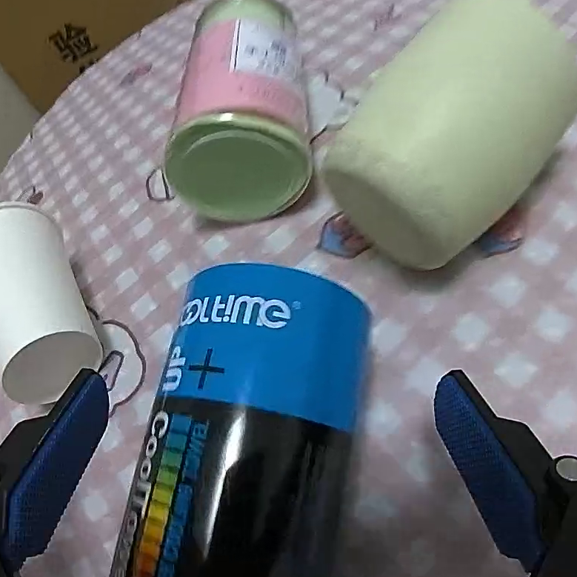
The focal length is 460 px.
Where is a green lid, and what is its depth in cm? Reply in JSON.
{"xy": [243, 119], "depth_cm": 18.0}
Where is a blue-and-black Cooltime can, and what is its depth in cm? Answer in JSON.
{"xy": [248, 466], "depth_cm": 10.2}
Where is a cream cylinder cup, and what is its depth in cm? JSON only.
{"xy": [455, 127], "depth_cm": 13.5}
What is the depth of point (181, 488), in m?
0.101
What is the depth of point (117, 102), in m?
0.356
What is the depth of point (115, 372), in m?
0.205
